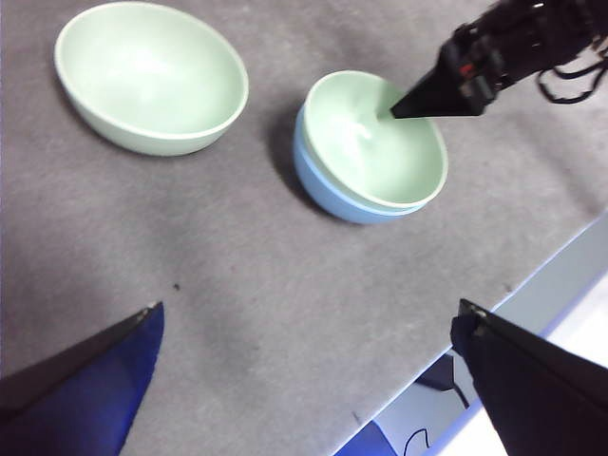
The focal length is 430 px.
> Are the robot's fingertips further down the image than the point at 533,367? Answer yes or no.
No
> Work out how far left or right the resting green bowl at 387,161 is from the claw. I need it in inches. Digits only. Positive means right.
3.0
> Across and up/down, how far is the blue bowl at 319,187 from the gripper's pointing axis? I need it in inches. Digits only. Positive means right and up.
[0.3, -0.8]
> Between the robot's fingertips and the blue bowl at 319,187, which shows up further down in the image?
The robot's fingertips
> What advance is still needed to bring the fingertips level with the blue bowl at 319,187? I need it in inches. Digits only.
9.0
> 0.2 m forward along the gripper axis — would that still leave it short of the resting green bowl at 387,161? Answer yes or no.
Yes
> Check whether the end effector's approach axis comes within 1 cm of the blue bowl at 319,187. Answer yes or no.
No
